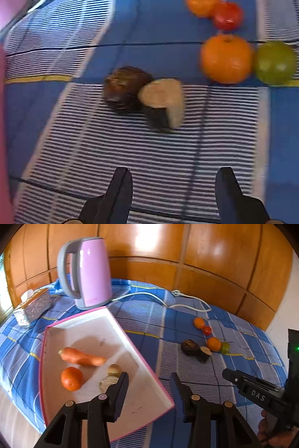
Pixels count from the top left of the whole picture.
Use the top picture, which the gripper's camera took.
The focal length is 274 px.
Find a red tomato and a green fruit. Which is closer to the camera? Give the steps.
Red tomato: pixel (228, 16), depth: about 23.5 cm
Green fruit: pixel (275, 62), depth: about 18.1 cm
Compare the depths: 18.1 < 23.5
Answer: green fruit
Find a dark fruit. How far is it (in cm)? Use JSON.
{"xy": [126, 87], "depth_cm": 20.0}
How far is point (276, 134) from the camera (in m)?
0.170
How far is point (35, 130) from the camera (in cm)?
22.2
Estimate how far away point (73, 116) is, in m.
0.220
